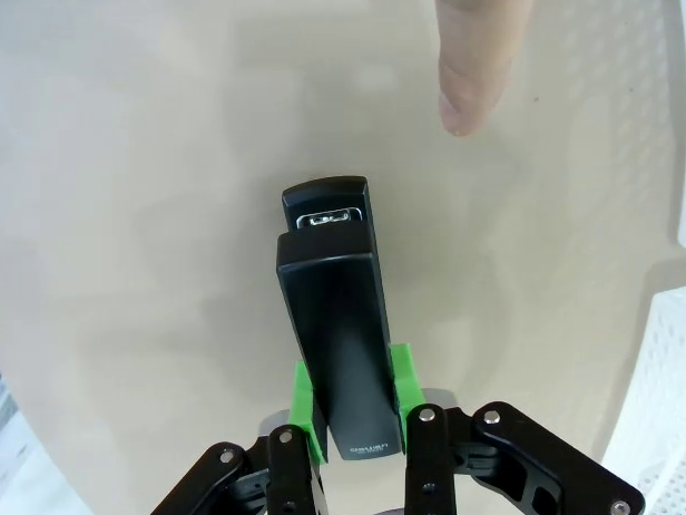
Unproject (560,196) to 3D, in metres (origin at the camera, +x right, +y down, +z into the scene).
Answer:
(0.101, -0.028, 0.168)

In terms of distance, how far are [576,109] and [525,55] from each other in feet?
0.114

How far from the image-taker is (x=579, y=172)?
16.4cm

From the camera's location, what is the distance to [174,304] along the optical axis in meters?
0.186

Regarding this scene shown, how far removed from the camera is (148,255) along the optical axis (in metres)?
0.177

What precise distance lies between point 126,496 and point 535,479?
1.016 feet

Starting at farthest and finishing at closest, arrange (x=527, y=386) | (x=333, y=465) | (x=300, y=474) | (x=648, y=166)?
1. (x=333, y=465)
2. (x=527, y=386)
3. (x=648, y=166)
4. (x=300, y=474)

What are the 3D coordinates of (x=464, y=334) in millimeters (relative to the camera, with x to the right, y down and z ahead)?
(61, 39, 194)

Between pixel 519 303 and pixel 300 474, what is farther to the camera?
pixel 519 303

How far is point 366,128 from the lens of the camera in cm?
15.7

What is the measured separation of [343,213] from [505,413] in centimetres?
8.5

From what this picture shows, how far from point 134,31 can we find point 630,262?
0.880ft

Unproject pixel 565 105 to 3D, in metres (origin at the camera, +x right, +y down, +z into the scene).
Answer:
(0.099, -0.068, 0.152)

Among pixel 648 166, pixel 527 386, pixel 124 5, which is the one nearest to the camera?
pixel 124 5

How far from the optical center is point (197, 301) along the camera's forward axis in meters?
0.186

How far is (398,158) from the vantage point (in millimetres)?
162

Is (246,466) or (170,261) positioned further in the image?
(170,261)

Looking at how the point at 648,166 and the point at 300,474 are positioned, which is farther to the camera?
the point at 648,166

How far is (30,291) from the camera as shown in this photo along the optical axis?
0.603 feet

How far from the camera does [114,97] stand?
0.489ft

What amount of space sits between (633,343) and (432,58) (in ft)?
0.663

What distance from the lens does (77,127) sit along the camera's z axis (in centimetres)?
15.3

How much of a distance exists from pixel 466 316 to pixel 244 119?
136 mm
